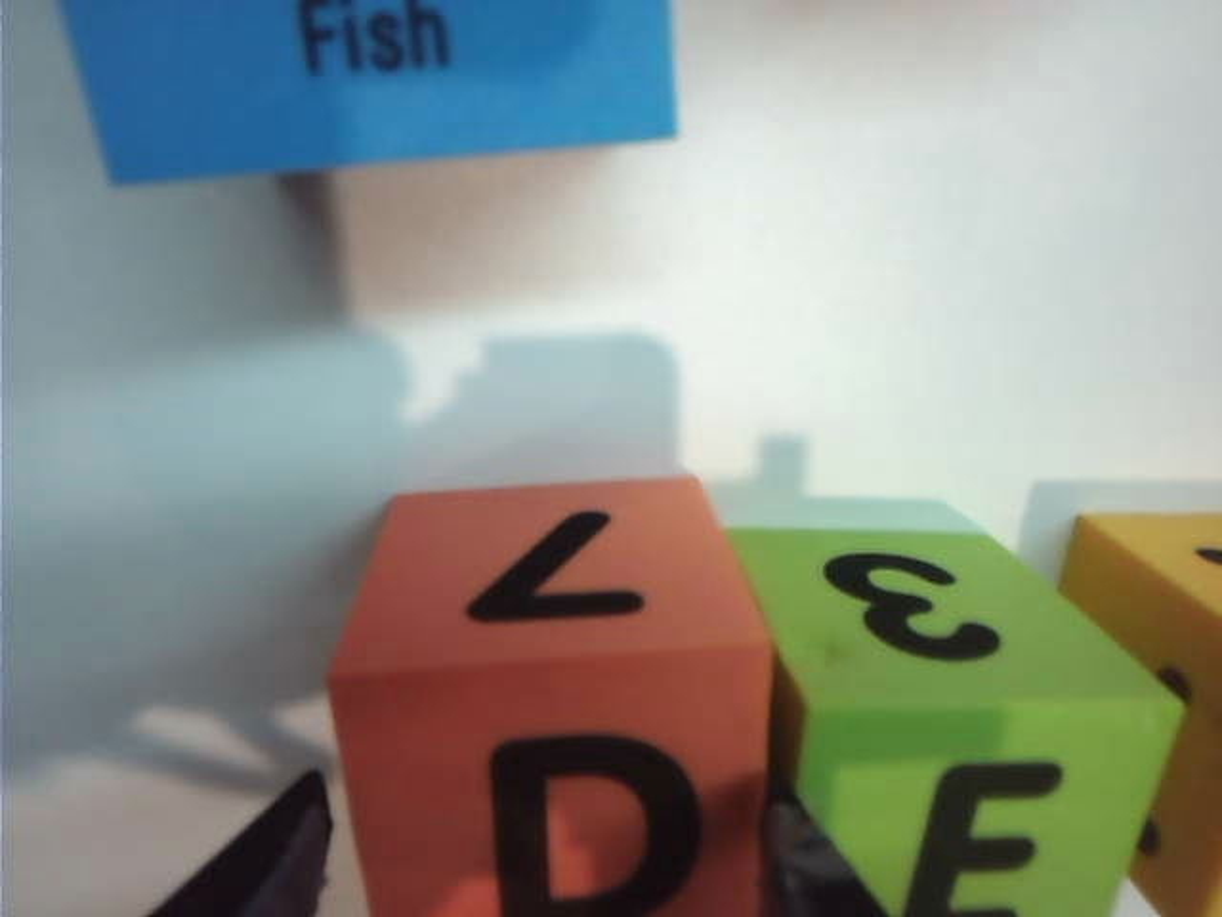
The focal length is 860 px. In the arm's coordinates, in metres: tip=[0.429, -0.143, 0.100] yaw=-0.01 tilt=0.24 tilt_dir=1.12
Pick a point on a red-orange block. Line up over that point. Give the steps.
Red-orange block: at (554, 709)
Going straight down, the gripper lands at: (542, 776)
Offset right in the picture: about 0.002 m
Offset up in the picture: about 0.009 m
Picture right, in the arm's axes = (cos(yaw), sin(yaw)) = (cos(-0.01), sin(-0.01)) = (1.000, -0.010)
Picture up, in the arm's axes = (-sin(yaw), cos(yaw)) = (0.010, 1.000)
Move = offset right * picture right + offset up * picture up = 0.002 * (1.000, -0.010) + 0.009 * (0.010, 1.000) = (0.002, 0.009) m
Goal = tip + move = (0.429, -0.143) + (0.002, 0.009) = (0.431, -0.134) m
Distance to move = sqrt(0.002^2 + 0.009^2) = 0.009 m
Lined up before moving (within 0.02 m)? 0.009 < 0.02, so yes
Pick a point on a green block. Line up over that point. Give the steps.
Green block: at (953, 709)
Going straight down, the gripper lands at: (542, 776)
Offset right in the picture: about 0.050 m
Offset up in the picture: about 0.004 m
Picture right, in the arm's axes = (cos(yaw), sin(yaw)) = (cos(-0.01), sin(-0.01)) = (1.000, -0.010)
Picture up, in the arm's axes = (-sin(yaw), cos(yaw)) = (0.010, 1.000)
Move = offset right * picture right + offset up * picture up = 0.050 * (1.000, -0.010) + 0.004 * (0.010, 1.000) = (0.050, 0.004) m
Goal = tip + move = (0.429, -0.143) + (0.050, 0.004) = (0.479, -0.139) m
Distance to move = sqrt(0.050^2 + 0.004^2) = 0.050 m
Lined up before moving (within 0.02 m)? 0.050 >= 0.02, so no
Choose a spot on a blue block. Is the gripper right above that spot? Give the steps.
Blue block: at (373, 77)
Going straight down, the gripper lands at: (542, 776)
Offset right in the picture: about -0.014 m
Offset up in the picture: about 0.073 m
Picture right, in the arm's axes = (cos(yaw), sin(yaw)) = (cos(-0.01), sin(-0.01)) = (1.000, -0.010)
Picture up, in the arm's axes = (-sin(yaw), cos(yaw)) = (0.010, 1.000)
Move = offset right * picture right + offset up * picture up = -0.014 * (1.000, -0.010) + 0.073 * (0.010, 1.000) = (-0.013, 0.073) m
Goal = tip + move = (0.429, -0.143) + (-0.013, 0.073) = (0.416, -0.070) m
Distance to move = sqrt((-0.013)^2 + 0.073^2) = 0.074 m
Lined up (within 0.02 m)? 0.074 >= 0.02, so no
